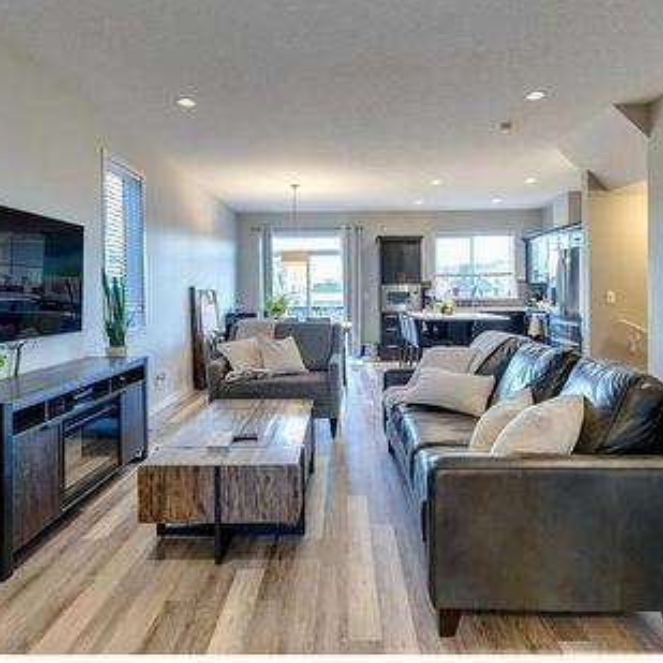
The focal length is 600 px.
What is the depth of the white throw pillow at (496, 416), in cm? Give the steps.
Opposite edges: (526, 388), (469, 450)
Real span ≈ 36.9 cm
Apparent span = √((526 − 469)² + (450 − 388)²) = 84 px
Distance from the camera = focal length × real span / apparent span = 600 × 36.9 / 84 = 263.6 cm
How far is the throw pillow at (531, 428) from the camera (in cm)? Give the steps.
Opposite edges: (497, 436), (580, 436)
Real span ≈ 31.5 cm
Apparent span = 580 − 497 = 83 px
Distance from the camera = focal length × real span / apparent span = 600 × 31.5 / 83 = 227.7 cm
